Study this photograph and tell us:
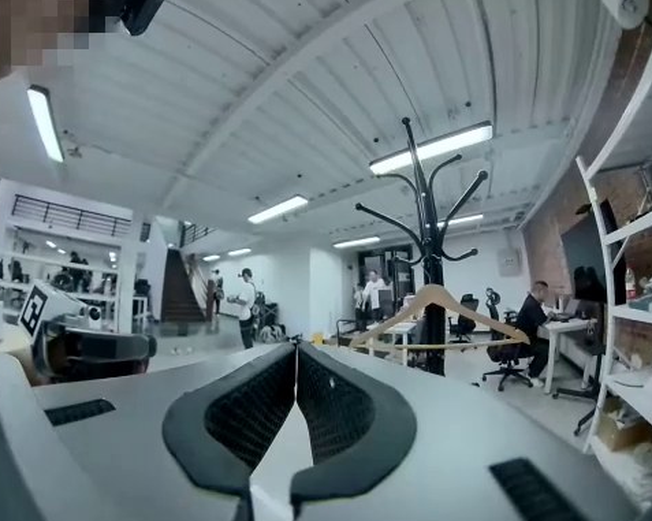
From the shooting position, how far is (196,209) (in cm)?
356.1

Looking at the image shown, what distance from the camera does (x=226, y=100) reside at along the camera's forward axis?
139.4cm

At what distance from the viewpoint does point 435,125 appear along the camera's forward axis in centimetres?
180.4

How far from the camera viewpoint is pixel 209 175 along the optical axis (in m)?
2.562

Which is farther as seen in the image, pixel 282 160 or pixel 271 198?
pixel 271 198

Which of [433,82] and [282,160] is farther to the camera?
[282,160]

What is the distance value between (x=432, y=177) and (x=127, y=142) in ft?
10.060

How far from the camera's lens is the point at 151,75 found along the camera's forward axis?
0.929m

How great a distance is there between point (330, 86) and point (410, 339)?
315.8 centimetres

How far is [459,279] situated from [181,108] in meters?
6.155

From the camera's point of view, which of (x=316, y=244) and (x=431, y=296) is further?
(x=316, y=244)

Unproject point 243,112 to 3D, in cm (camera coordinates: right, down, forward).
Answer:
(-63.9, -120.7, 135.6)

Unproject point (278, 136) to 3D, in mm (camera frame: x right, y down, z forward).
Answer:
(-486, -1340, 1952)

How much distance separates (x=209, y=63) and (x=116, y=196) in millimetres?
3289

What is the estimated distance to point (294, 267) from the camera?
5.032 m

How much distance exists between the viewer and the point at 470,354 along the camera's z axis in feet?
11.027

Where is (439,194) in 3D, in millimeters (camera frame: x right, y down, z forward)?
(2056, -1133, 3442)

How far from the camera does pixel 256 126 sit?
1.768m

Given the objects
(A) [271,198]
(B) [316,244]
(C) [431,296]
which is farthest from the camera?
(B) [316,244]

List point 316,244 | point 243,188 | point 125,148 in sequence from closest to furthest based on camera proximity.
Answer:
1. point 125,148
2. point 243,188
3. point 316,244

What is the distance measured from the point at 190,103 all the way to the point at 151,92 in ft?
1.269

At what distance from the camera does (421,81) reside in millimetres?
1307

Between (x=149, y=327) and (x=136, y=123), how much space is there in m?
3.632
